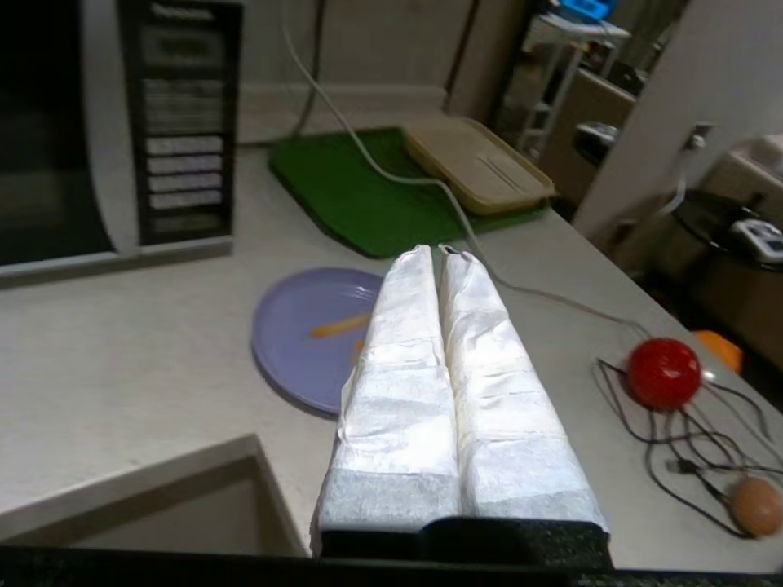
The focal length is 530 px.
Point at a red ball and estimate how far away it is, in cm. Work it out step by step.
Location: (664, 373)
Opposite edges: (643, 406), (681, 342)
Apparent size = √((681 − 643)² + (406 − 342)²) = 74 px
Actual size ≈ 7.7 cm
Distance from the camera = focal length × actual size / apparent size = 530 × 7.7 / 74 = 55.1 cm
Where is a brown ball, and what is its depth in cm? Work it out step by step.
Location: (755, 506)
Opposite edges: (739, 523), (776, 491)
Apparent size = √((776 − 739)² + (523 − 491)²) = 49 px
Actual size ≈ 4.6 cm
Distance from the camera = focal length × actual size / apparent size = 530 × 4.6 / 49 = 49.8 cm
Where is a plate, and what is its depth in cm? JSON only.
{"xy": [304, 327], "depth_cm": 55.7}
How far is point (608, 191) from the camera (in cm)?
135.2
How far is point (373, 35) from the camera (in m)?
0.79
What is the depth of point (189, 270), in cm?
58.6
